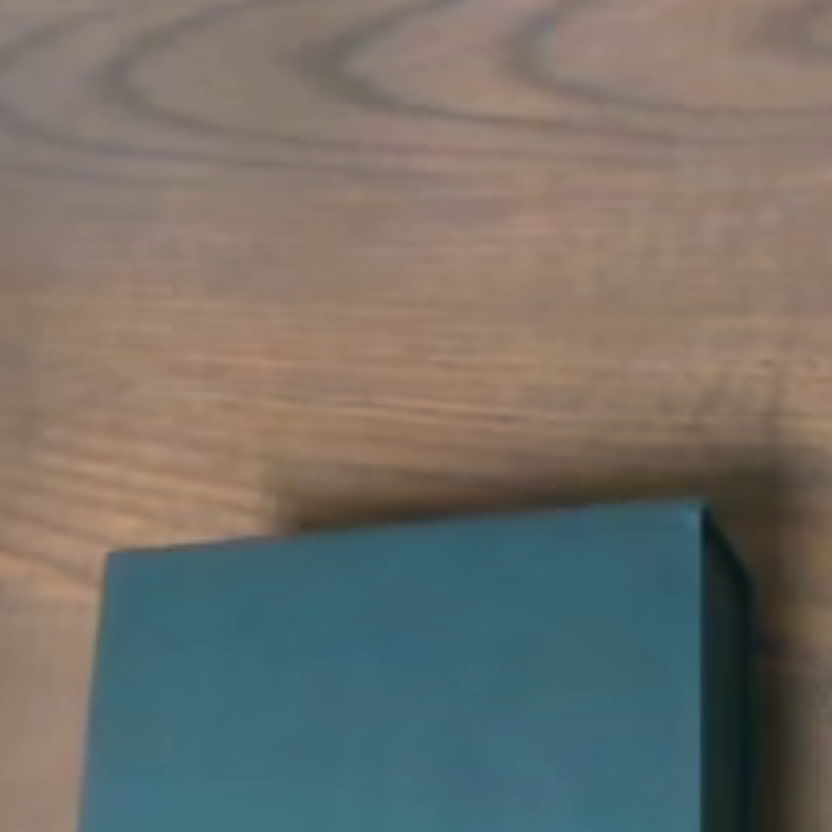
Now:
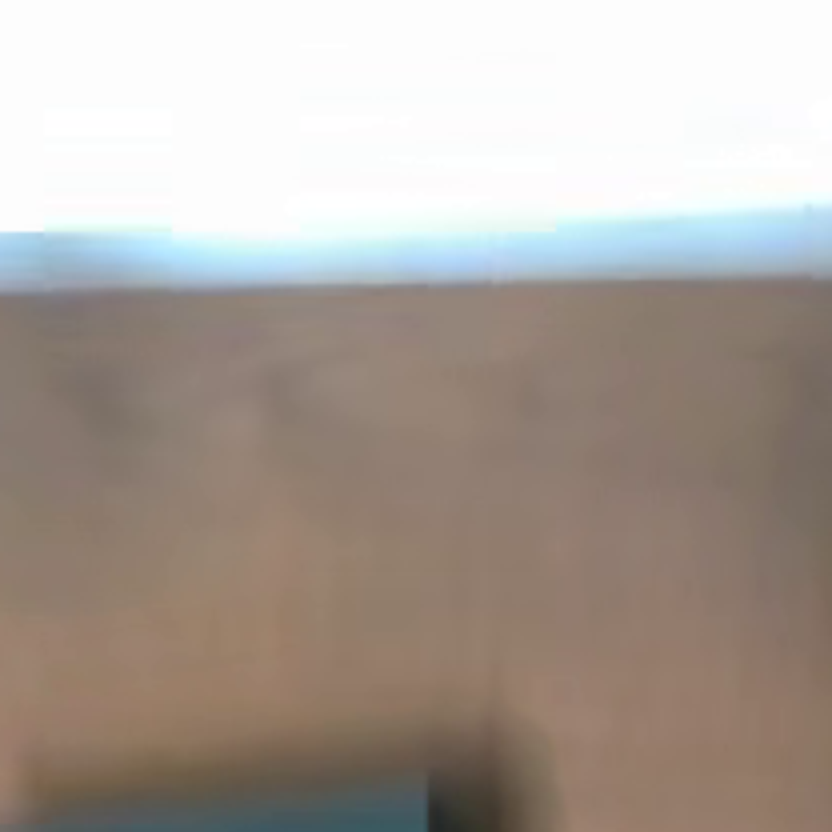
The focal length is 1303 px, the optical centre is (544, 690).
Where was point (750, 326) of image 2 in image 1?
out of view
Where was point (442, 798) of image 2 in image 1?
[718, 516]
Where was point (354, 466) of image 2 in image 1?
[623, 137]
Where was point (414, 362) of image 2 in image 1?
[695, 7]
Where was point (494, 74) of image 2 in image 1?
out of view
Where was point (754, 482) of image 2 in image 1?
out of view
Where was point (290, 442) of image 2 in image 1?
[551, 111]
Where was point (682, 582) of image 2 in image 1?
out of view
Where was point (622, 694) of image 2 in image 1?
out of view
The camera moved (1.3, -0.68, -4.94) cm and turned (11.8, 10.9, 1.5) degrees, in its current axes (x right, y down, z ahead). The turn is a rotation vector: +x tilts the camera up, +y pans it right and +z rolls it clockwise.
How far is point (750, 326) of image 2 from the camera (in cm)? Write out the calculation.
In image 1: out of view, so can't triangulate
Depth by eye ~ 59.0 cm
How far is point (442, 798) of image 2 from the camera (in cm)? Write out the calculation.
In image 1: (718, 516)
Lens distortion: small
With the camera's turn undone = (718, 516) rotated by (-11.8, -10.9, -1.5) degrees = (467, 785)
Shift in x = 467 - 442 = 25 px
Pixels from centre = 467 - 544 = -77 px
Depth = (focal length * move right - pixels from centre * move ahead) / shift = (1303 * 1.3 - (-77) * (-4.94)) / 25 = (1693.9 - 380.38) / 25 = 1313.52 / 25 = 52.5 cm
